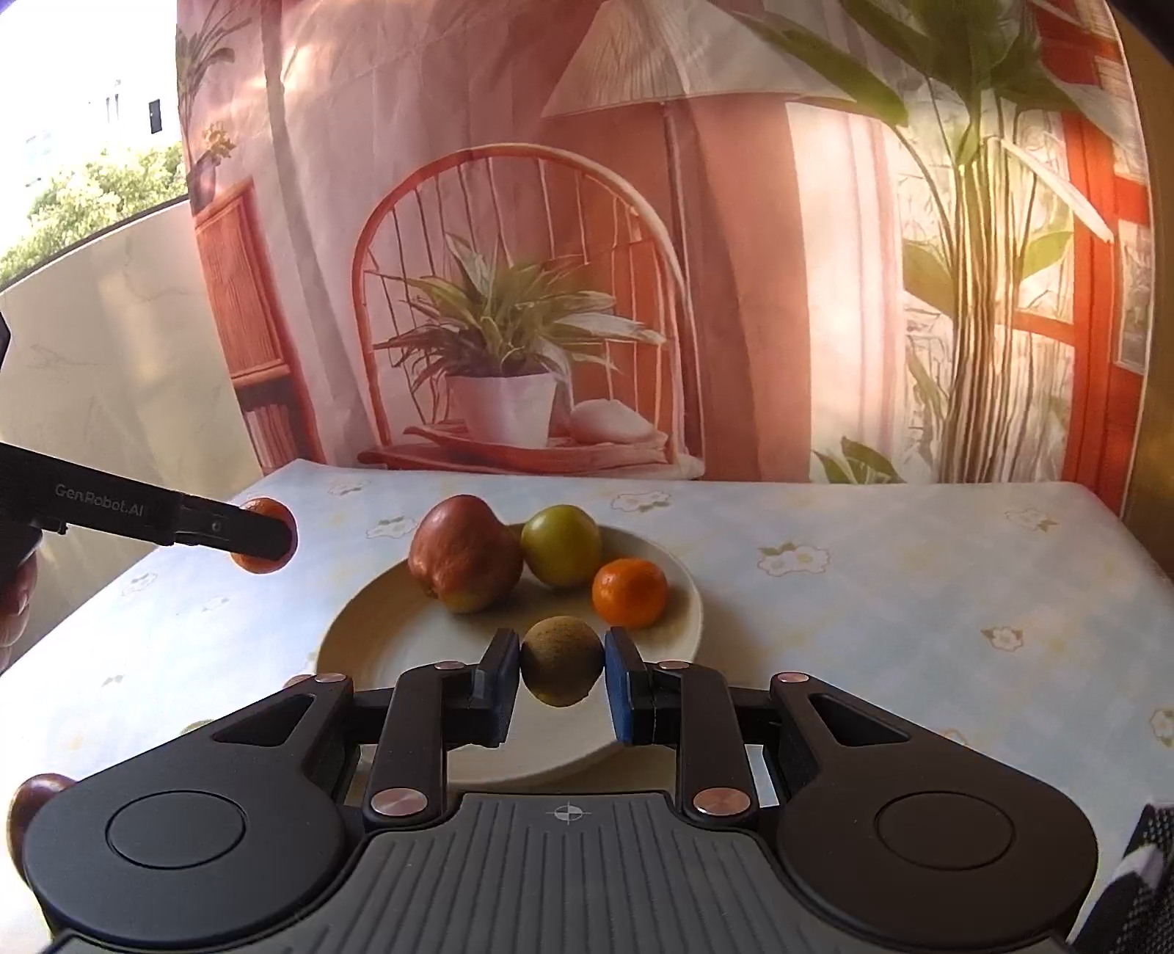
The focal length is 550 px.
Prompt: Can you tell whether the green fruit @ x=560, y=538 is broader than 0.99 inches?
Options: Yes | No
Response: Yes

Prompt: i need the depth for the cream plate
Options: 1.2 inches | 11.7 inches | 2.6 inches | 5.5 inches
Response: 11.7 inches

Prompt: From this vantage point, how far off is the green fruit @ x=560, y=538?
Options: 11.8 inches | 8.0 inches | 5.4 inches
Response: 11.8 inches

